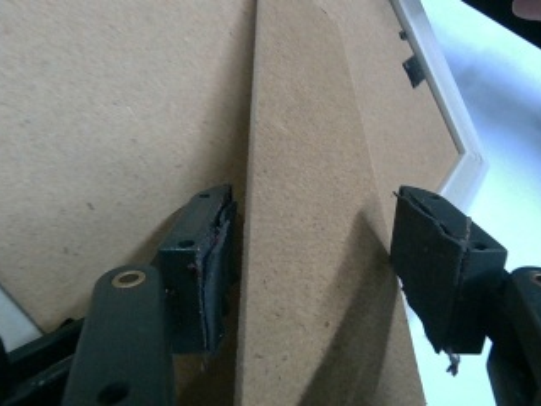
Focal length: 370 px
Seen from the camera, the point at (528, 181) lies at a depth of 26 cm.
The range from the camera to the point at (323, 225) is 9 cm.
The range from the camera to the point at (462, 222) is 8 cm.
